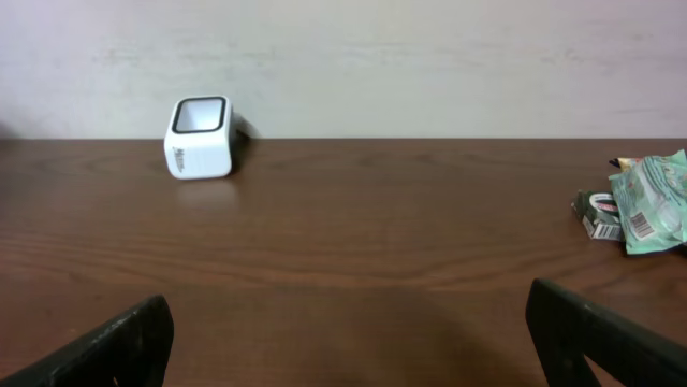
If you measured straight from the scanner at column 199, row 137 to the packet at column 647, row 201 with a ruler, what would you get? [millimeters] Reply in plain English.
The distance from the scanner at column 199, row 137 to the packet at column 647, row 201 is 514 mm.
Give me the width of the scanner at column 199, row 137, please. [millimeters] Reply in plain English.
In reality, the scanner at column 199, row 137 is 91 mm wide.
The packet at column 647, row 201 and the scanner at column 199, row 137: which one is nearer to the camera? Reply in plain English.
Between the packet at column 647, row 201 and the scanner at column 199, row 137, the one closer to the camera is the packet.
